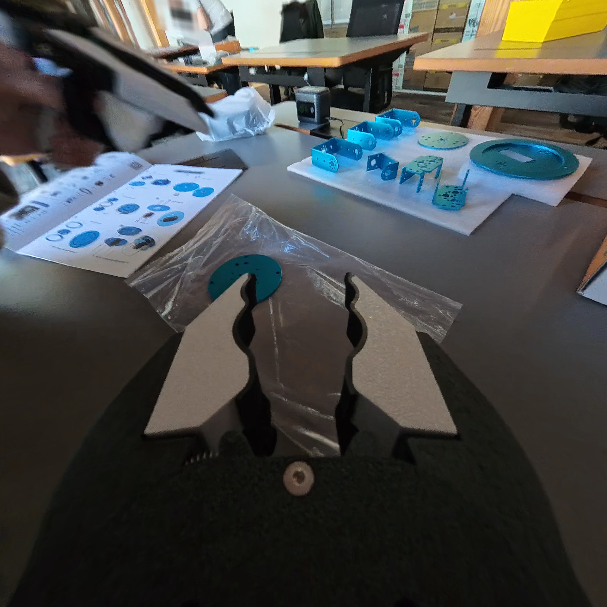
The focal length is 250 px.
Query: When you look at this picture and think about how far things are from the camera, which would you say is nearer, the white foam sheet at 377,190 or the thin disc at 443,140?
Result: The white foam sheet, I think.
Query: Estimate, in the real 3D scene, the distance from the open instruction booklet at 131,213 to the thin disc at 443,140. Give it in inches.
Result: roughly 21 inches
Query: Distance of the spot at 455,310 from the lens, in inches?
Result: Somewhere near 9 inches.
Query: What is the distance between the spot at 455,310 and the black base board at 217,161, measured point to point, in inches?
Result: Around 20 inches.
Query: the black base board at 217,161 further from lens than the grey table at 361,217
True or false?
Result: True.
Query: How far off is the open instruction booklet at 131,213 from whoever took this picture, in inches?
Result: 16 inches.
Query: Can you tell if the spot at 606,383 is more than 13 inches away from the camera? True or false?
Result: False.
